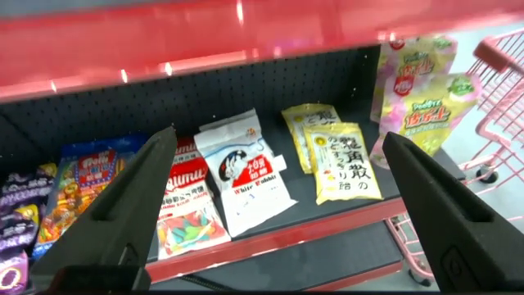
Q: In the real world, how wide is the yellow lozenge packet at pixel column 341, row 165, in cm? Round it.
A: 13 centimetres
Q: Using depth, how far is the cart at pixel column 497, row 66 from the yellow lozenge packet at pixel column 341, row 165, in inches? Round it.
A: 13 inches
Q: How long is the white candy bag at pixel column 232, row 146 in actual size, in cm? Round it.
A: 21 centimetres
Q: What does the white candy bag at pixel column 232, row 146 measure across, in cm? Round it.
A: 12 centimetres
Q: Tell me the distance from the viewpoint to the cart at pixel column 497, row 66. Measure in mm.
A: 488 millimetres
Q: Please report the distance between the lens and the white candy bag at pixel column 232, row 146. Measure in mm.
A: 547 millimetres
